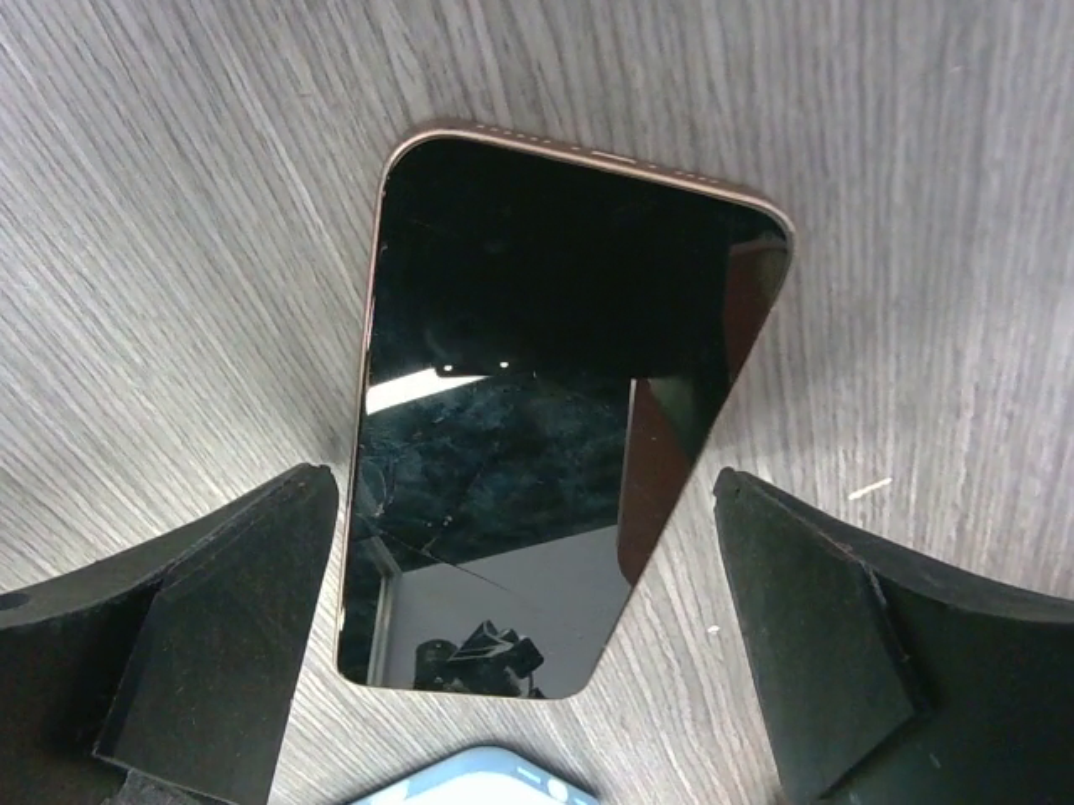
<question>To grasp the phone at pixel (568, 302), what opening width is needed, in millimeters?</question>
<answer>I'd say 77 millimeters.</answer>
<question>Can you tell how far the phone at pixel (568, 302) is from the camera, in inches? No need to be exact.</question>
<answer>That's 5 inches.</answer>
